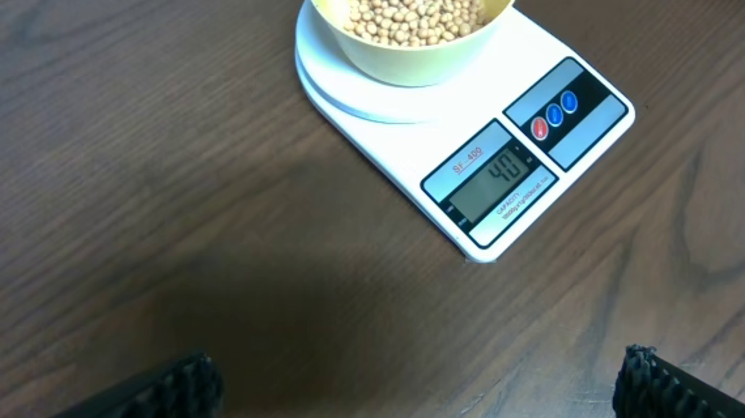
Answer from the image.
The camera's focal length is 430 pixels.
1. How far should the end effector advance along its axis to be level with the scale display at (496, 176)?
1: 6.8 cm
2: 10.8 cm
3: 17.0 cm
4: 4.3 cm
3
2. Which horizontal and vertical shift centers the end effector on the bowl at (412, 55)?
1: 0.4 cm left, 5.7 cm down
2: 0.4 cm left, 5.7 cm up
2
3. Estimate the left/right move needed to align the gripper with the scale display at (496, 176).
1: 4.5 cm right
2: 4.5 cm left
1
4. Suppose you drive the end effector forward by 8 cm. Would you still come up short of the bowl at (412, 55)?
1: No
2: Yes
2
